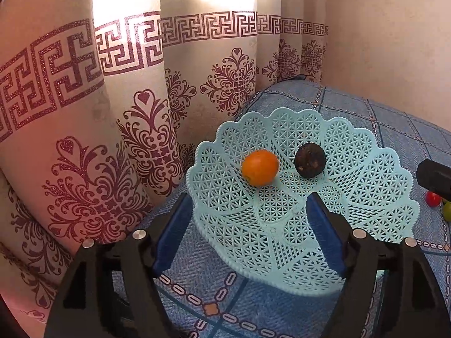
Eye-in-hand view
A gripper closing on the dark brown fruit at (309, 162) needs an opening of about 3.9 centimeters.
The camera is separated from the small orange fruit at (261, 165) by 19.4 centimeters.
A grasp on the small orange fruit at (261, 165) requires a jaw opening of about 3.9 centimeters.
